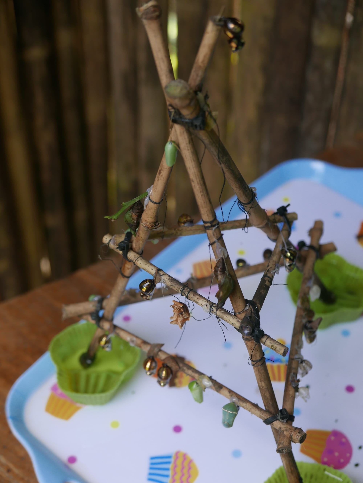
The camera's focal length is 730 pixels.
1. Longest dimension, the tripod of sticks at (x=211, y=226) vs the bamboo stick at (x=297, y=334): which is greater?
the tripod of sticks
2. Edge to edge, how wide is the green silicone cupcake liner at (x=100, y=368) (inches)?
about 2.7 in
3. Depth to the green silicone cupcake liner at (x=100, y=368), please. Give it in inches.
about 23.6 in
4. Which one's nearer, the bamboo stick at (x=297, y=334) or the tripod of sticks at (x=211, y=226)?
the tripod of sticks
